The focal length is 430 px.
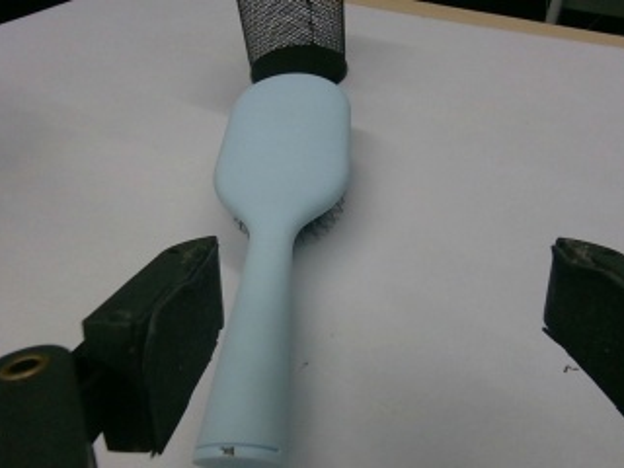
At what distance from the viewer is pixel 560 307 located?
7.9cm

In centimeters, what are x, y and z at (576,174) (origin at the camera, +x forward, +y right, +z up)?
(24.2, 15.9, 3.6)

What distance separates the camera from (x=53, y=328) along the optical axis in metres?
0.208

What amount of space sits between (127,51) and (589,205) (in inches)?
16.60

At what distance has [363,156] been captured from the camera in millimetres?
275

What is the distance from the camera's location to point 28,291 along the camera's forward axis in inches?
8.87

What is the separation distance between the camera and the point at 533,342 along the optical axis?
0.174 metres

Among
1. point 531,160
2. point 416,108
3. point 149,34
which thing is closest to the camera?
point 531,160

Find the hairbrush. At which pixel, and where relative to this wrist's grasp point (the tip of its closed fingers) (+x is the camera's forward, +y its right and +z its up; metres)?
[275,195], offset (0.091, -0.035, 0.024)

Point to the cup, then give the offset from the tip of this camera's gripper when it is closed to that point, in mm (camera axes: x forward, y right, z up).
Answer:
(289,32), offset (191, -33, 150)

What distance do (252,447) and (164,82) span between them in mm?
327

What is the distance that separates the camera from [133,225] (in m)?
0.252

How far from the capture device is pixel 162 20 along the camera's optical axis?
477mm

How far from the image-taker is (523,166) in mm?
252

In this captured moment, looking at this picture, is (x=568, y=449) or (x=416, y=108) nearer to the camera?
(x=568, y=449)

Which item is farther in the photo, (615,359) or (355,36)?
(355,36)

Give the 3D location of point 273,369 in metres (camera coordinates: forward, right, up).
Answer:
(0.156, -0.013, -0.049)

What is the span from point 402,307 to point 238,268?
85 mm

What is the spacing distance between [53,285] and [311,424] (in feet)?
0.500
